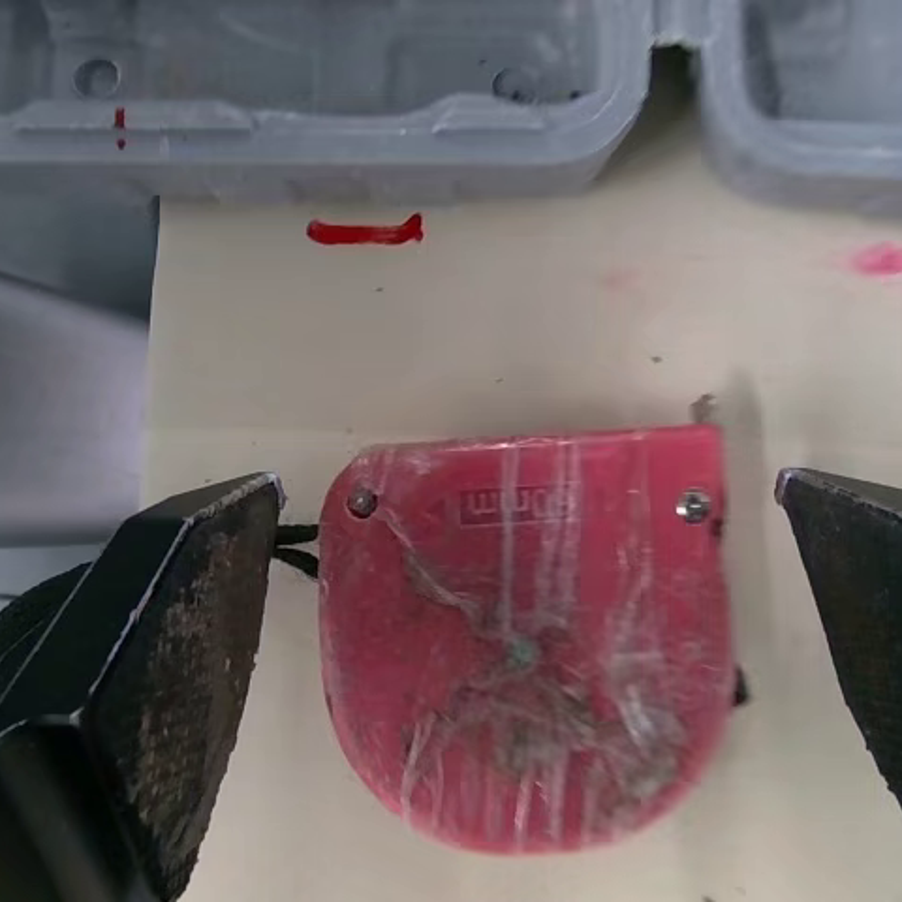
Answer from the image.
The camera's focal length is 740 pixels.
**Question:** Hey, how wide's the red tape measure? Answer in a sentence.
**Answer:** It measures about 5.3 centimeters.

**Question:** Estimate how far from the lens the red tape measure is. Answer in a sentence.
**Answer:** I'd estimate 9.2 centimeters.

